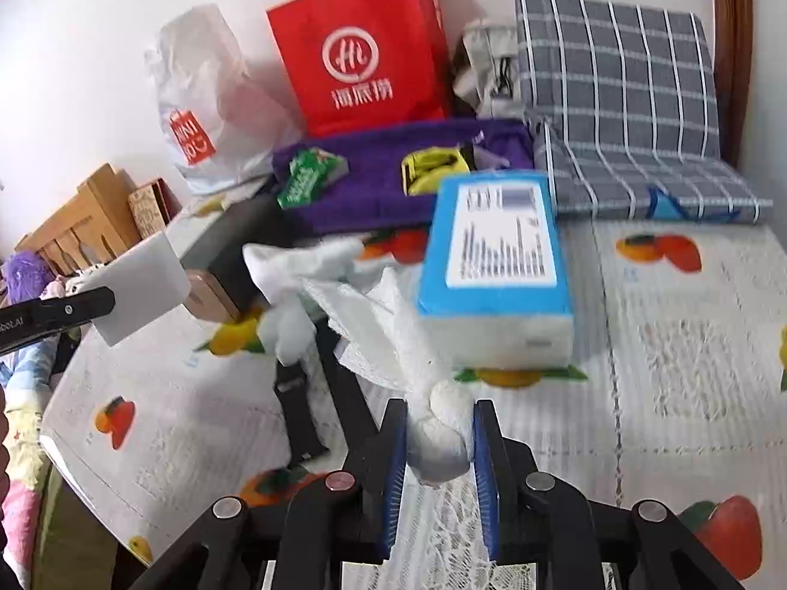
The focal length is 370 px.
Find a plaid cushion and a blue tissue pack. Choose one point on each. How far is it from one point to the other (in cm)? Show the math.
Plaid cushion: at (619, 82), depth ≈ 34.3 cm
Blue tissue pack: at (493, 268), depth ≈ 21.7 cm
Difference across the image ≈ 31.4 cm
Depth difference = 34.3 − 21.7 = 12.6 cm
Total distance = √(difference across the image² + depth difference²) = √(31.4² + 12.6²) = 33.8 cm
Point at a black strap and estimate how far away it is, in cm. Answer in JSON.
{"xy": [297, 419], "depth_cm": 23.2}
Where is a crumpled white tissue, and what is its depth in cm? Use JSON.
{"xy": [373, 316], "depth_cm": 15.5}
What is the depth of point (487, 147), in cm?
40.1
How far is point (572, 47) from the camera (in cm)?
33.3
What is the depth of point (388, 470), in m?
0.079
